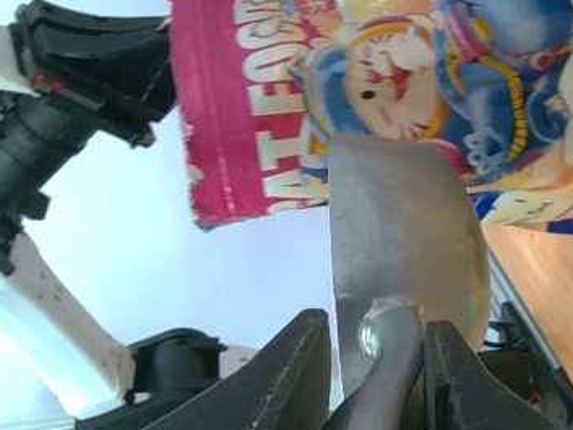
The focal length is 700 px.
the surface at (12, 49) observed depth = 0.47 m
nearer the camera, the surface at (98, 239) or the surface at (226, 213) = The surface at (226, 213)
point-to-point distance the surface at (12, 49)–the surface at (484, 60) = 0.30 m
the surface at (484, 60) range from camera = 0.33 m
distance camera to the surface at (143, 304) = 1.02 m
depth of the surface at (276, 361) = 0.11 m
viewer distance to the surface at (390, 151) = 0.19 m
